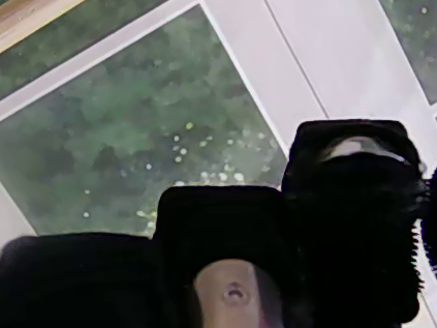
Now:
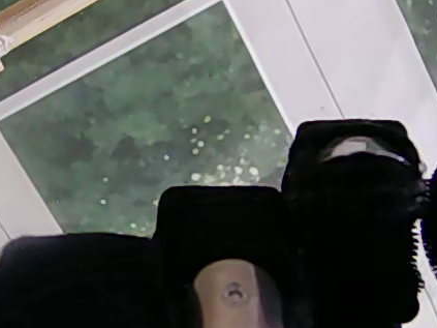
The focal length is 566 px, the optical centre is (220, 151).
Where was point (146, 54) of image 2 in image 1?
[123, 62]
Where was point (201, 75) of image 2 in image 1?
[181, 81]
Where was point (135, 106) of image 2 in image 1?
[115, 115]
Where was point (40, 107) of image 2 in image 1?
[16, 120]
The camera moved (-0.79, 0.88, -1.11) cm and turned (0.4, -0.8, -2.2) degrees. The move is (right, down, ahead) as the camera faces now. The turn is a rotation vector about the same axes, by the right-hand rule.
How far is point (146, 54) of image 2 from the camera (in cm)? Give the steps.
Same point in image 1: (123, 62)
Lens distortion: small
Corrected for the turn = (123, 62) rotated by (-0.4, 0.8, 2.2) degrees = (135, 63)
Parallax in x = 135 − 146 = -11 px
Pixels from centre = 135 − 220 = -85 px
Depth = (focal length × move right − pixels from centre × move ahead) ÷ parallax = (566 × (-0.79) − (-85) × (-1.11)) ÷ (-11) = (-447.14 − 94.35) ÷ (-11) = -541.49 ÷ (-11) = 49.2 cm
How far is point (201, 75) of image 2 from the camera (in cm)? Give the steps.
Same point in image 1: (181, 81)
Lens distortion: small
Corrected for the turn = (181, 81) rotated by (-0.4, 0.8, 2.2) degrees = (192, 84)
Parallax in x = 192 − 201 = -9 px, too small to triangulate
Estimated depth ≈ 50.3 cm
